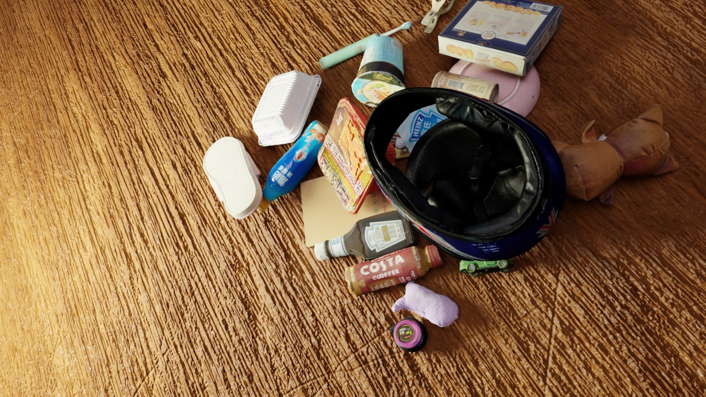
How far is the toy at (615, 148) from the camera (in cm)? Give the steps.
Edge pixels: (564, 172), (670, 141)
True size ≈ 18.3 cm
Size in the image = √((670 − 564)² + (172 − 141)²) = 110 px
Focal length ≈ 510 px
Depth = focal length × true size ÷ size in the image = 510 × 18.3 ÷ 110 = 84.8 cm
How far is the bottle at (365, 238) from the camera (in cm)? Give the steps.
Edge pixels: (315, 256), (410, 225)
True size ≈ 19.0 cm
Size in the image = √((410 − 315)² + (256 − 225)²) = 100 px
Depth = focal length × true size ÷ size in the image = 510 × 19.0 ÷ 100 = 96.9 cm
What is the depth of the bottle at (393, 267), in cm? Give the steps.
Edge pixels: (347, 284), (439, 254)
True size ≈ 17.5 cm
Size in the image = √((439 − 347)² + (284 − 254)²) = 97 px
Depth = focal length × true size ÷ size in the image = 510 × 17.5 ÷ 97 = 92.0 cm
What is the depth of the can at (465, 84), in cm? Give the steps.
Edge pixels: (434, 77), (498, 93)
True size ≈ 12.5 cm
Size in the image = √((498 − 434)² + (93 − 77)²) = 66 px
Depth = focal length × true size ÷ size in the image = 510 × 12.5 ÷ 66 = 96.6 cm
